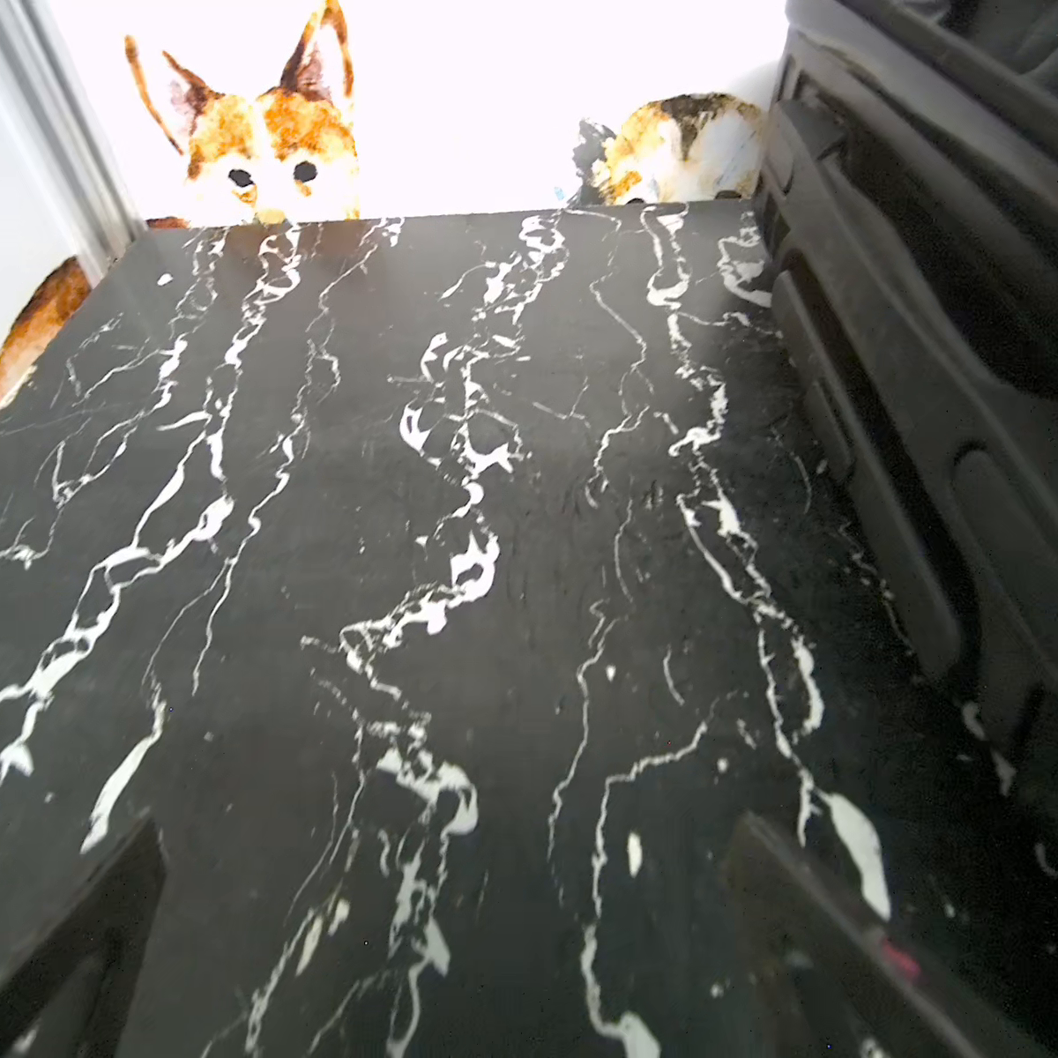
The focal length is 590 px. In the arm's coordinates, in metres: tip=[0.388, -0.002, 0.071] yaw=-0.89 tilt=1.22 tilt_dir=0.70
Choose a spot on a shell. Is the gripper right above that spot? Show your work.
Shell: at (1048, 413)
Where the gripper would land: (470, 937)
Gap right in the picture: about 0.114 m
Gap up in the picture: about 0.060 m
Picture right, in the arm's axes = (cos(yaw), sin(yaw)) = (cos(-0.89), sin(-0.89)) = (0.629, -0.777)
Picture up, in the arm's axes = (-sin(yaw), cos(yaw)) = (0.777, 0.629)
Move = gap right * picture right + gap up * picture up = 0.114 * (0.629, -0.777) + 0.060 * (0.777, 0.629) = (0.118, -0.051) m
Target = tip + move = (0.388, -0.002) + (0.118, -0.051) = (0.506, -0.053) m
Distance to move = sqrt(0.118^2 + (-0.051)^2) = 0.129 m
Lined up (within 0.02 m)? 0.129 >= 0.02, so no
